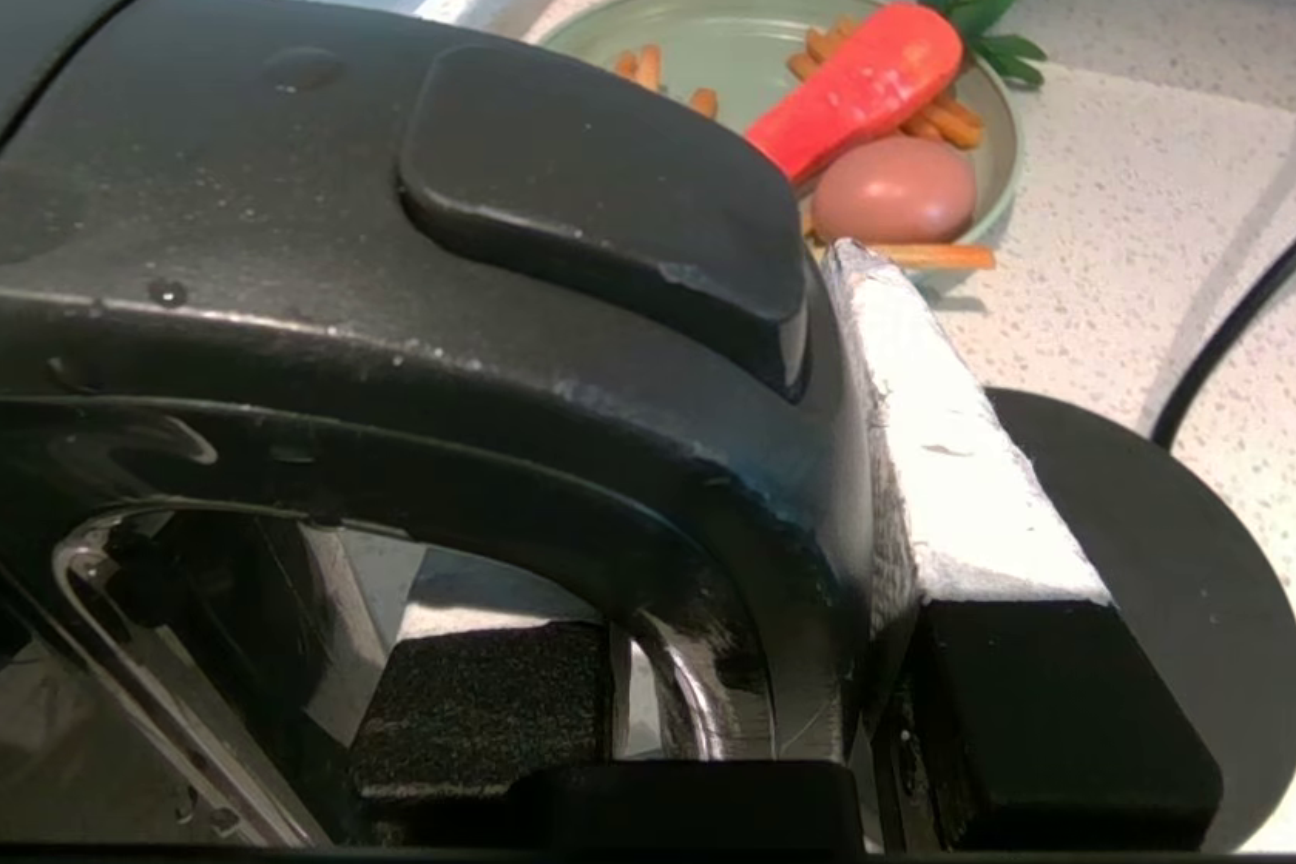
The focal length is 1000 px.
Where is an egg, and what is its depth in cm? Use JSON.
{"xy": [895, 189], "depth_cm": 33.4}
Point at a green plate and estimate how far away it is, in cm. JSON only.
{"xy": [724, 27], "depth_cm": 44.4}
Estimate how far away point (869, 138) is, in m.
0.367
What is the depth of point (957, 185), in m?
0.335
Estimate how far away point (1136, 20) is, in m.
0.421
